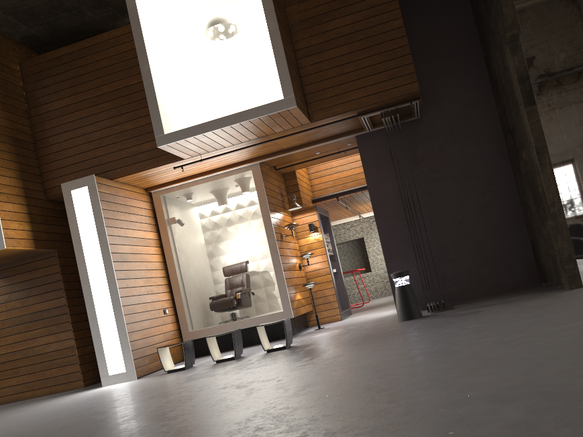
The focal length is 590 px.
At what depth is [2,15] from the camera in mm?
9222

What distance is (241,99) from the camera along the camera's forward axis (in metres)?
9.80

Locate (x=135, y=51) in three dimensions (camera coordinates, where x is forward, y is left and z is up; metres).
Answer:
(9.43, 2.40, 2.57)

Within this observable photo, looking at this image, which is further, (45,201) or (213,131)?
(45,201)

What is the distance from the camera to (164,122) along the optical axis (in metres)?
8.31

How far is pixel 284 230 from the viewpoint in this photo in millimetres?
10770

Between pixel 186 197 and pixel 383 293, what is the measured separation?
9.77 m

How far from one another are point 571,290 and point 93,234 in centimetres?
658

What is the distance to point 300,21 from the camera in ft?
29.1

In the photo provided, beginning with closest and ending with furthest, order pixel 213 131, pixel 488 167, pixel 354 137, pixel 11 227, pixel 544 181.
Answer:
pixel 544 181 < pixel 213 131 < pixel 11 227 < pixel 488 167 < pixel 354 137

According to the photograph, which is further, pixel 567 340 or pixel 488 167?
pixel 488 167

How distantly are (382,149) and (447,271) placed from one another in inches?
88.8

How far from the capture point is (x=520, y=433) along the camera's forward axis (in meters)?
2.16

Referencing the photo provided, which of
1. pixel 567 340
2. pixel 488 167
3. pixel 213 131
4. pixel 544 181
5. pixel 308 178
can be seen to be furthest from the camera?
pixel 308 178

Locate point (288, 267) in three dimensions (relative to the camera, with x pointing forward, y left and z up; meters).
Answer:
(10.35, 0.06, -0.86)

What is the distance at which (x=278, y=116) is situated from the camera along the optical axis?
8.07 meters

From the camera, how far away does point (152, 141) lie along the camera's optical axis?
9.26m

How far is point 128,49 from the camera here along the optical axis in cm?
946

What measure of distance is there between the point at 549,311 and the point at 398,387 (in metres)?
2.72

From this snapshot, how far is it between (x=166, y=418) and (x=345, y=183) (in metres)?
9.14

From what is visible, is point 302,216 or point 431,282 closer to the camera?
point 431,282

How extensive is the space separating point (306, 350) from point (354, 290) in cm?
1216

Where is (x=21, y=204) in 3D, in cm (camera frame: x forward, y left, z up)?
(901, 405, 20)
